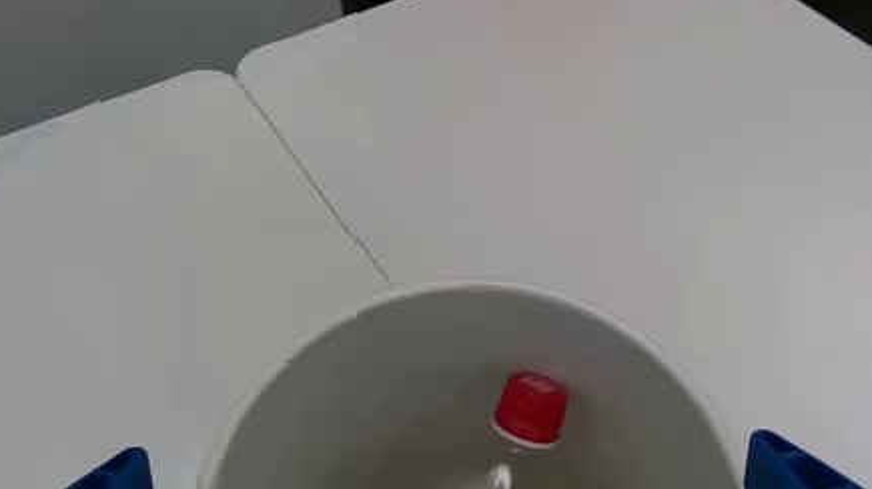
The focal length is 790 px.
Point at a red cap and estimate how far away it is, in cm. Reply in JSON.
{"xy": [534, 409], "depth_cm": 36.7}
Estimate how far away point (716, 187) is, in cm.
71.1
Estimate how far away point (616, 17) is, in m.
0.881
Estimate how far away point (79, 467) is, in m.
0.536
